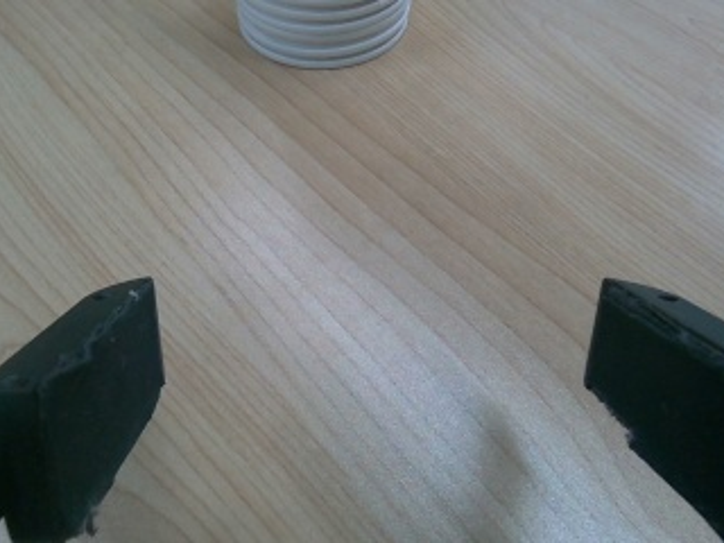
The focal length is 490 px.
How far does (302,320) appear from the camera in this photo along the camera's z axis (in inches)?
5.53

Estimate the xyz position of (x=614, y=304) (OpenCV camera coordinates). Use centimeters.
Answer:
(4.3, 0.6, 8.8)

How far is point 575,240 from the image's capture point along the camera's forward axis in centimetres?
15.8

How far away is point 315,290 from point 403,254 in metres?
0.030

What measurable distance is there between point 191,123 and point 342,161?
59mm

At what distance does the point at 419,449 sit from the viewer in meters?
0.124

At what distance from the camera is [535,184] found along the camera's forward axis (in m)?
0.168

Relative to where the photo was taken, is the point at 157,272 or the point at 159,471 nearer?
the point at 159,471

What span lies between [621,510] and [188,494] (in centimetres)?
10.3

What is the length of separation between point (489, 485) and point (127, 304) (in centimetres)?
9.3

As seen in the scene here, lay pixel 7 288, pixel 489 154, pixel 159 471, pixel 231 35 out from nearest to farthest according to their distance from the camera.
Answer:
pixel 159 471, pixel 7 288, pixel 489 154, pixel 231 35

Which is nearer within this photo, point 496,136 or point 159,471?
point 159,471

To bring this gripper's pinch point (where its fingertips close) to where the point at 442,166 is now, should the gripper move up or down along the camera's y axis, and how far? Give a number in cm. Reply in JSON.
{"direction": "up", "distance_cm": 4.3}

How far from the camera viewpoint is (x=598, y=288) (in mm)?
149

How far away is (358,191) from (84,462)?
0.118 m

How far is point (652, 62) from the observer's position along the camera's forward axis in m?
0.202

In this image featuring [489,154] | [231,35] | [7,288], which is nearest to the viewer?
[7,288]

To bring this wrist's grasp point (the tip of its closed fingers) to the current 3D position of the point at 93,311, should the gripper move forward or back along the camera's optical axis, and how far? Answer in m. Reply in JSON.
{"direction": "back", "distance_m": 0.036}

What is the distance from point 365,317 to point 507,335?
0.040 m

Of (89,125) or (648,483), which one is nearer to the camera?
(648,483)

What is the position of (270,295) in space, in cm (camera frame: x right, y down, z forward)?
(-2.7, 0.7, 14.4)

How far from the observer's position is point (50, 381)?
59mm

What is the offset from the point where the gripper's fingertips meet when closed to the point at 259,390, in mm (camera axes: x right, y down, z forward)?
(-29, 25, 17)

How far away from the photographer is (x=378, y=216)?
16.0 cm

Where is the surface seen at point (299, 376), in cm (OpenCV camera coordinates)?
(-1.7, 2.8, 13.2)

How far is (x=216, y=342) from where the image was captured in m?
0.136

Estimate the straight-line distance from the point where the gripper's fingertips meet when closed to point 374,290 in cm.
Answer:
3.3
